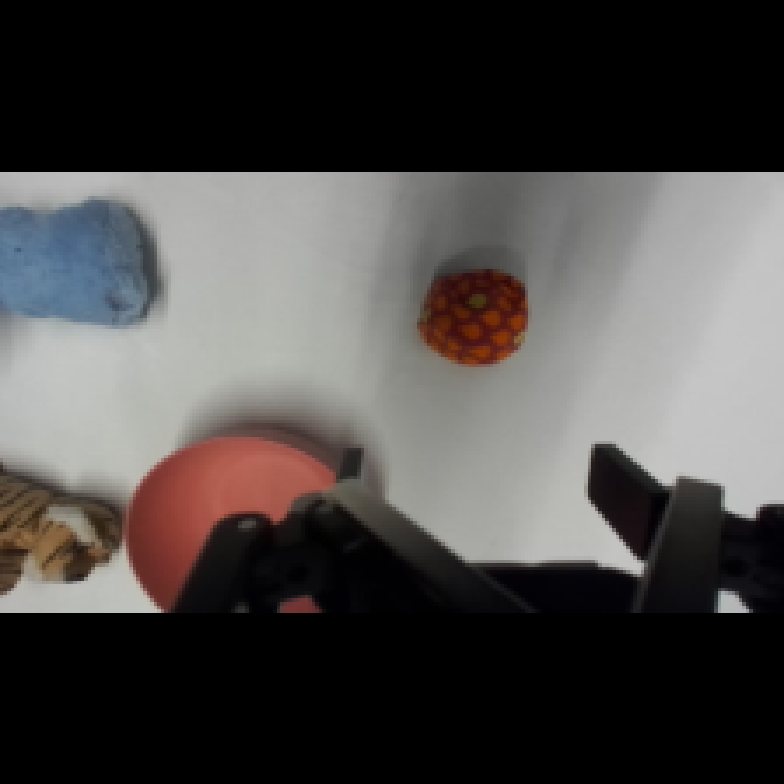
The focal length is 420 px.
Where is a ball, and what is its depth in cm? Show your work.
Pixel: (474, 316)
Edge pixels: (421, 318), (526, 318)
Size in pixels = 526 - 421 = 105 px
Real size ≈ 6.4 cm
Distance = focal length * real size / size in pixels = 420 * 6.4 / 105 = 25.6 cm
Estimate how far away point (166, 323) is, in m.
0.309
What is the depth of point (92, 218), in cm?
25.7
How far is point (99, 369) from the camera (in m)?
0.319
